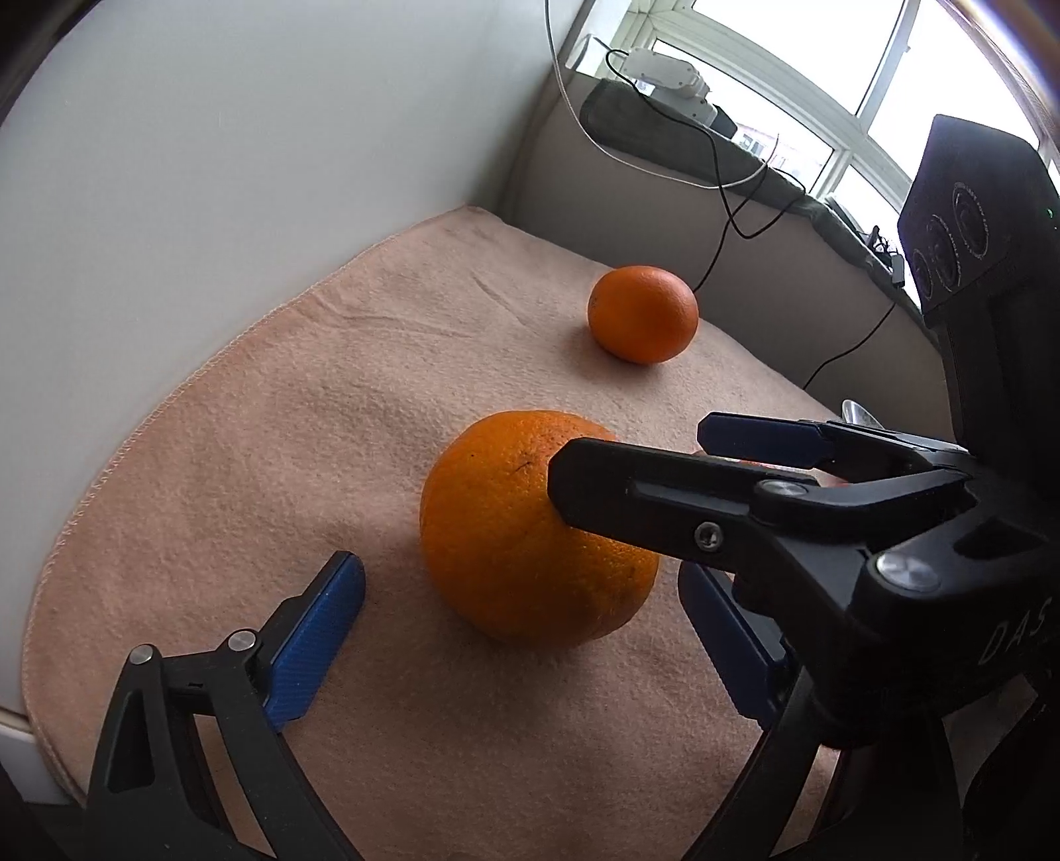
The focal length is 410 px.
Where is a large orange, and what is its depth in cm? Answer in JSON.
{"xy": [528, 578], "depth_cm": 8.6}
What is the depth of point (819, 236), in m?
0.362
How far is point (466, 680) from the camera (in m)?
0.101
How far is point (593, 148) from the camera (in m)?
0.385
